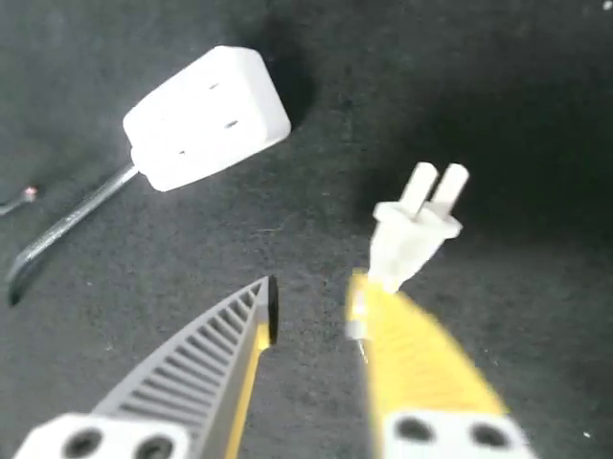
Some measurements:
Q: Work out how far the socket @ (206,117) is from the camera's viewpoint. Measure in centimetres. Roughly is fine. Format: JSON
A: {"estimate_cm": 14}
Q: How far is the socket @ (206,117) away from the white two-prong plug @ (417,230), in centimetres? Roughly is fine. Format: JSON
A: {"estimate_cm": 7}
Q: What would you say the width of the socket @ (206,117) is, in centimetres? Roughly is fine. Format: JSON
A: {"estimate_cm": 3}
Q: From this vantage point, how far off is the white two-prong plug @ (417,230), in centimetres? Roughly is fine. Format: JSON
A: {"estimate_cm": 13}
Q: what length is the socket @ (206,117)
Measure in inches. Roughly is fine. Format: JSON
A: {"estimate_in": 2}
